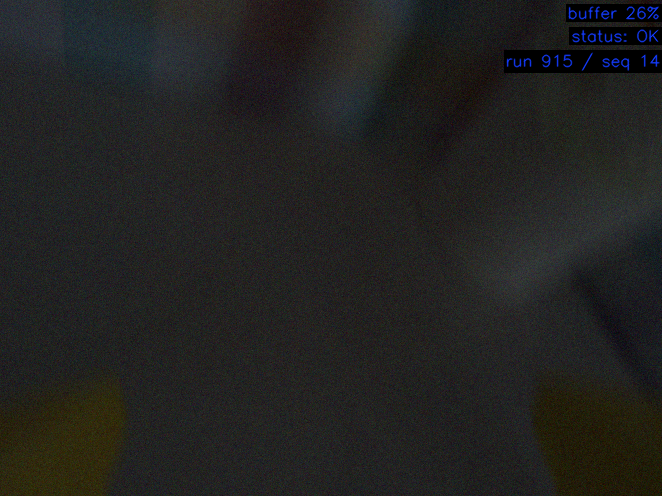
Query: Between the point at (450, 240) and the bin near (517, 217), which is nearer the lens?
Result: bin near (517, 217)
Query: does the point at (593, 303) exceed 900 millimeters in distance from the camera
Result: Nope.
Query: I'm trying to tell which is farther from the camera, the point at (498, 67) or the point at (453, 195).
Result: point at (498, 67)
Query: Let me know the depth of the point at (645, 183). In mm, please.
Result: 362
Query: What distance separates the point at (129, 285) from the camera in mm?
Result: 335
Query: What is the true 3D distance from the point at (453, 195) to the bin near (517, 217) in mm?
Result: 84
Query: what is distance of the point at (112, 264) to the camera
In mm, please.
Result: 339
